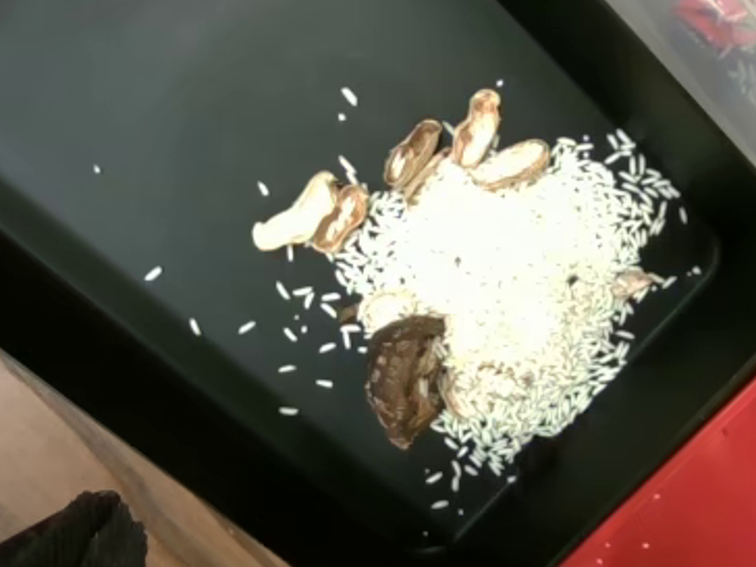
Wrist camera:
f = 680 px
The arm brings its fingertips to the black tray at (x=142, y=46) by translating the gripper 10 cm left, 5 cm up and 15 cm forward.
